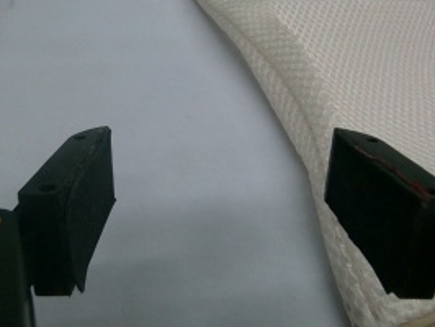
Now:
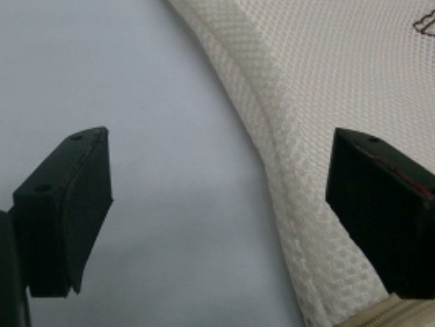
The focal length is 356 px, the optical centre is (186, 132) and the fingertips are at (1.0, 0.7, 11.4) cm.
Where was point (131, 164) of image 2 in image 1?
[176, 171]
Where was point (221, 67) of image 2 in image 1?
[264, 79]
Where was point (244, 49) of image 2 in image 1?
[286, 61]
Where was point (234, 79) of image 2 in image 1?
[277, 90]
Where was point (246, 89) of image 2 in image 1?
[288, 98]
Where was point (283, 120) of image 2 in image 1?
[326, 127]
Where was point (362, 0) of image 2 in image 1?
[407, 10]
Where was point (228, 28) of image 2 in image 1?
[270, 41]
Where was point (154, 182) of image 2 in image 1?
[197, 188]
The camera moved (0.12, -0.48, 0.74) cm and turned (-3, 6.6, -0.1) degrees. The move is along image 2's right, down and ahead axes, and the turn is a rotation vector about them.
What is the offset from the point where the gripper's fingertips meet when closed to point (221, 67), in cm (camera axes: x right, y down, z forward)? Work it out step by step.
Same point in image 1: (264, 79)
Lens distortion: small
Corrected for the turn = (264, 79) rotated by (3, -6.6, 0.1) degrees = (223, 61)
Shift in y = 61 - 67 = -6 px, too small to triangulate
Depth ≈ 18.2 cm
Right of the camera = (x - centre x) · depth / focal length = (221 - 186) · 18.2 / 356 = 1.8 cm
Down from the camera = (y - centre y) · depth / focal length = (67 - 132) · 18.2 / 356 = -3.3 cm
Offset = (right, down, depth) - fingertips = (1.8, -3.3, 18.2) - (1.0, 0.7, 11.4) = (0.8, -4.0, 6.8) cm
Between the fingers? no
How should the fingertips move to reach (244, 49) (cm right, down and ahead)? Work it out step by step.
Same point in image 1: (286, 61)
Lens distortion: small
Corrected for the turn = (286, 61) rotated by (3, -6.6, 0.1) degrees = (244, 44)
Shift in y = 44 - 49 = -5 px, too small to triangulate
Depth ≈ 18.1 cm
Right of the camera = (x - centre x) · depth / focal length = (244 - 186) · 18.1 / 356 = 2.9 cm
Down from the camera = (y - centre y) · depth / focal length = (49 - 132) · 18.1 / 356 = -4.2 cm
Offset = (right, down, depth) - fingertips = (2.9, -4.2, 18.1) - (1.0, 0.7, 11.4) = (1.9, -4.9, 6.7) cm
Between the fingers? no
